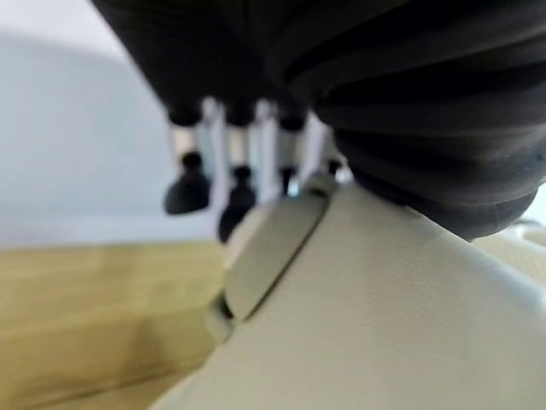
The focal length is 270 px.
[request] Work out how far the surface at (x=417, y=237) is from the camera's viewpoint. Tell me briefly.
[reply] 0.066 m.
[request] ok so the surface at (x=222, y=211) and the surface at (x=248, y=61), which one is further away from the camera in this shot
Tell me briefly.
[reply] The surface at (x=222, y=211), by depth.
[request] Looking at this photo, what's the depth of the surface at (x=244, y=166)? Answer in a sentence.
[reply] It's roughly 0.129 m from the lens.
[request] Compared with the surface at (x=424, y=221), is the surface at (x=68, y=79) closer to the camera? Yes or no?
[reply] no
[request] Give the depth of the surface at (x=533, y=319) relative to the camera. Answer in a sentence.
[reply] It's roughly 0.054 m from the lens.
